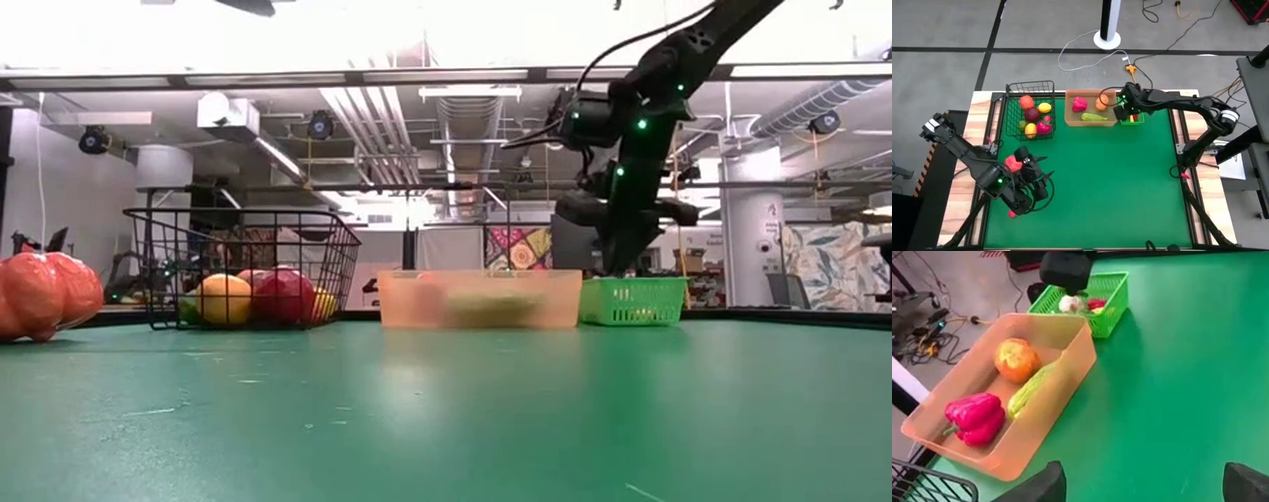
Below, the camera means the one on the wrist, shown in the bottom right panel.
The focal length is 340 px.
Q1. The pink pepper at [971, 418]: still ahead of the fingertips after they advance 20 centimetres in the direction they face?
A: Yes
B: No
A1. A: Yes

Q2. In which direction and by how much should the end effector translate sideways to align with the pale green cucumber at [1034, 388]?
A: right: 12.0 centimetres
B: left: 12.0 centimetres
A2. B: left: 12.0 centimetres

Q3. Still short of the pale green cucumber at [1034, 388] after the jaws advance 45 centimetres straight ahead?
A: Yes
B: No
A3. B: No

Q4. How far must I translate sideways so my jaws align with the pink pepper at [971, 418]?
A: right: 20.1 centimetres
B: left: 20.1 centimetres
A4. B: left: 20.1 centimetres

